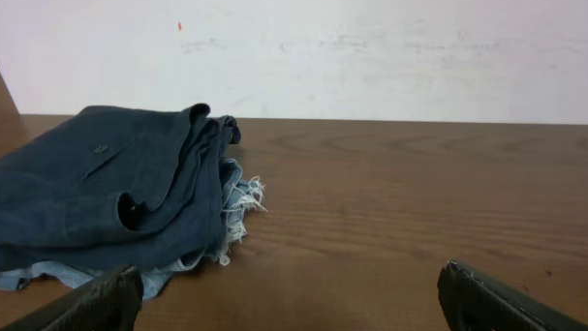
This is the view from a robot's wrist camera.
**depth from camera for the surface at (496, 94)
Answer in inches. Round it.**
23 inches.

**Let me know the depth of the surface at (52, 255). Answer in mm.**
238 millimeters.

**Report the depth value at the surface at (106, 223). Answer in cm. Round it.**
22 centimeters.

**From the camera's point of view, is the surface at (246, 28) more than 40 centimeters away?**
Yes.

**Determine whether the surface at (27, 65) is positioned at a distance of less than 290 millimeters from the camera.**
No.

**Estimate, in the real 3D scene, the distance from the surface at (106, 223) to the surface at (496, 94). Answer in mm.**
642 millimeters.

